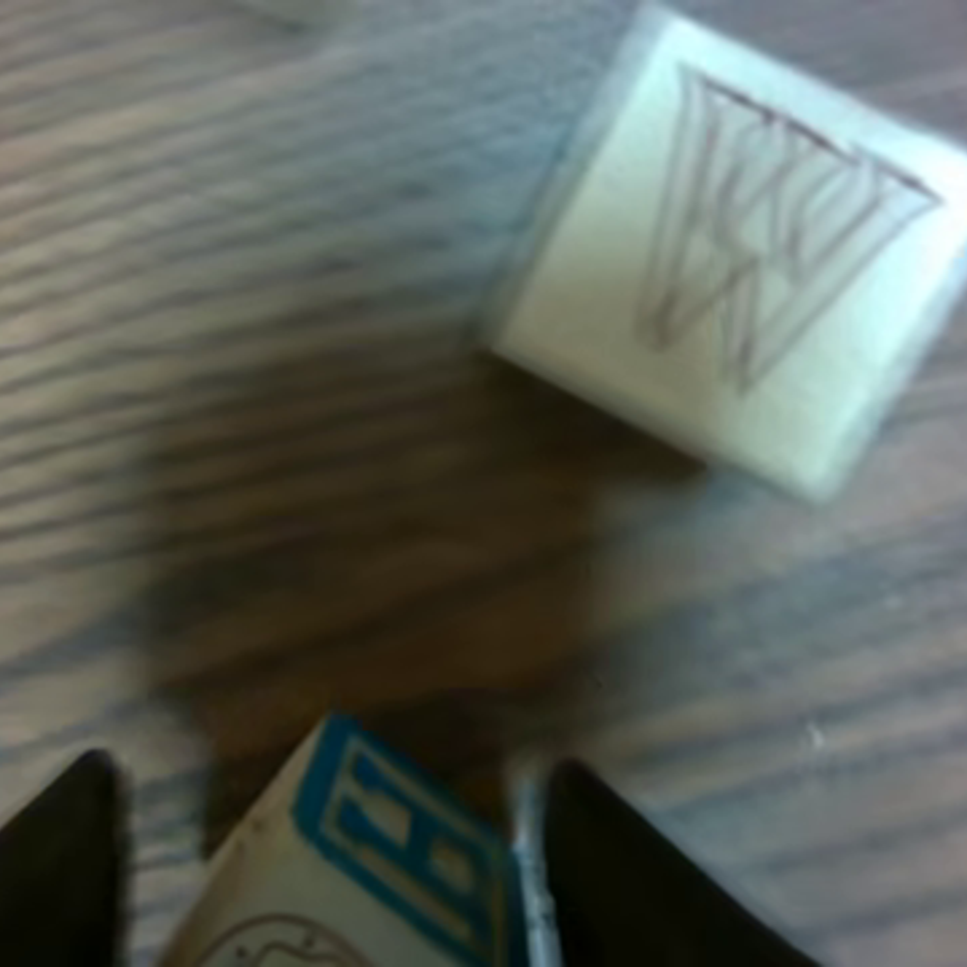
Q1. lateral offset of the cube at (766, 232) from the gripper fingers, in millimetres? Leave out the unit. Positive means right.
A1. 32

